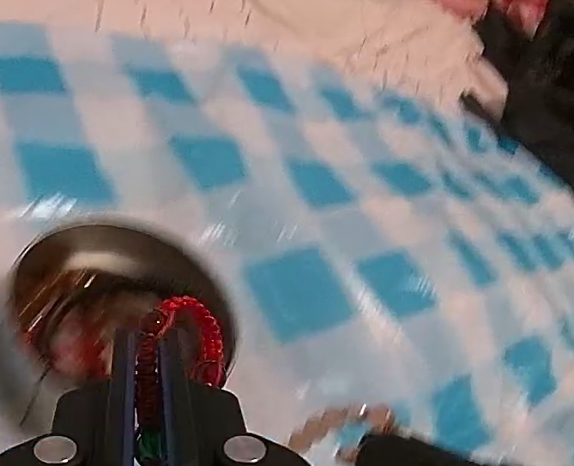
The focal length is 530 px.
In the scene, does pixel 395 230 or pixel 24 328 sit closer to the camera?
pixel 24 328

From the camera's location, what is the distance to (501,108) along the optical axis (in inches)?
36.72

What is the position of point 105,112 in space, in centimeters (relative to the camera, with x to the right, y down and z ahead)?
(-12.8, -8.7, 35.5)

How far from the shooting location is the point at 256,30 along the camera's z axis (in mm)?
664

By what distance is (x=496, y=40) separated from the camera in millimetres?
1077

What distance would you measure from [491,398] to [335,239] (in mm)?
173

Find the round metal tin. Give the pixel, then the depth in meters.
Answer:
(116,252), 0.233 meters

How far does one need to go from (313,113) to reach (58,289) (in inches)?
14.12

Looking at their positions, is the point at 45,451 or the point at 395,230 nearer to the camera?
the point at 45,451

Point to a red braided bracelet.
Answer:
(185, 319)

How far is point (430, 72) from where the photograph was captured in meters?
0.875

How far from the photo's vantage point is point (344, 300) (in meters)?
0.316

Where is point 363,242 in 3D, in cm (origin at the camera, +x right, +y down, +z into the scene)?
(5.9, 0.8, 40.1)

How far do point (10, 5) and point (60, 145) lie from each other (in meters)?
0.209

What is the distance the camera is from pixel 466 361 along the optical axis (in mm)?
370

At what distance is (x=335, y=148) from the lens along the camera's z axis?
0.495m

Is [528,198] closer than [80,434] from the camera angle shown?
No

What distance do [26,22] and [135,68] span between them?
0.106 meters

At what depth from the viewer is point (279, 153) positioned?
17.12 inches
